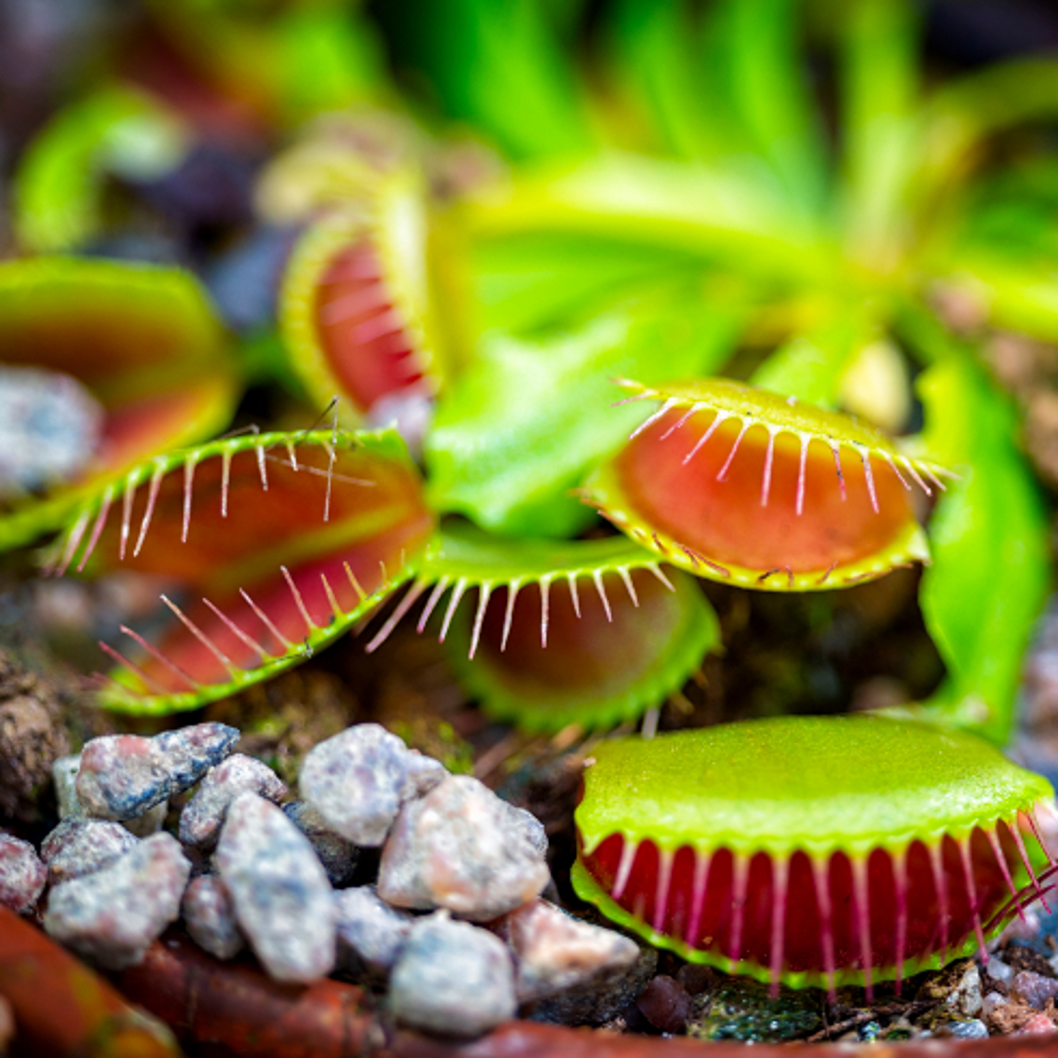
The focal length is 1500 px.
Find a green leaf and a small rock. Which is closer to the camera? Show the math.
Green leaf: at (981, 547), depth ≈ 10.5 cm
Small rock: at (277, 890), depth ≈ 7.5 cm
Compare the depths: 7.5 < 10.5
Closer: small rock
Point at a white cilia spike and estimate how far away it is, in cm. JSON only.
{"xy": [899, 912], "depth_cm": 8.2}
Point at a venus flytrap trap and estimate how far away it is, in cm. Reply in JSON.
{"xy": [253, 553], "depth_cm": 9.9}
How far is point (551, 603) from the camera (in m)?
0.099
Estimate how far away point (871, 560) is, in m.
0.090
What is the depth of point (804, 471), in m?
0.092
